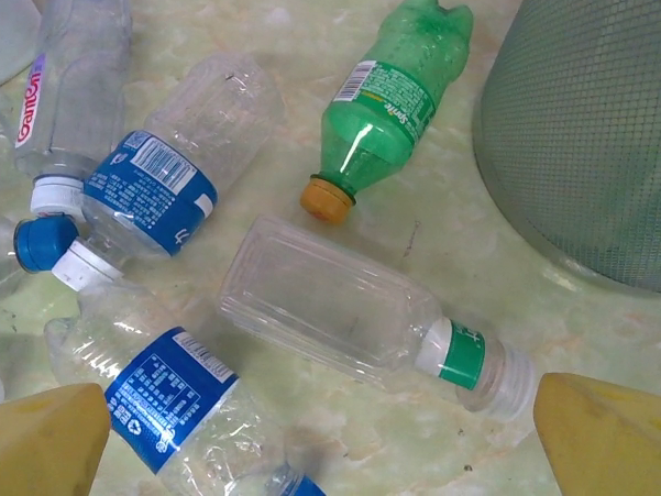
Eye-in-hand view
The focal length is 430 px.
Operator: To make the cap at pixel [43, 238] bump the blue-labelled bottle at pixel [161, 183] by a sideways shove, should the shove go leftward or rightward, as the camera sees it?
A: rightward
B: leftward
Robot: A
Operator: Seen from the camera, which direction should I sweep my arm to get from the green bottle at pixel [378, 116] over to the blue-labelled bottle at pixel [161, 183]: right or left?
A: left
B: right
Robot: A
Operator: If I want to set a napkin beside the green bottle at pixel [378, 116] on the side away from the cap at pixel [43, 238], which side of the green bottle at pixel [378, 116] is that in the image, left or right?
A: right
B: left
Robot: A
